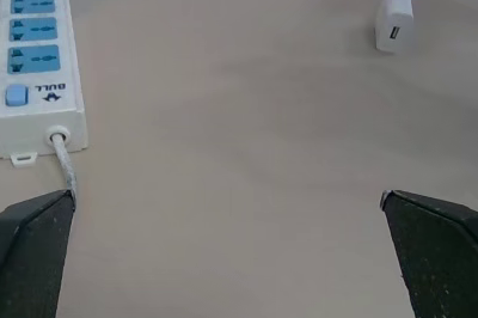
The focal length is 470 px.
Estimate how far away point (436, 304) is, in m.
0.08
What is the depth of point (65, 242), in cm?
9.7
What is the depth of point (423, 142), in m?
0.33
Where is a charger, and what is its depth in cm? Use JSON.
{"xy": [394, 20], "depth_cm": 39.5}
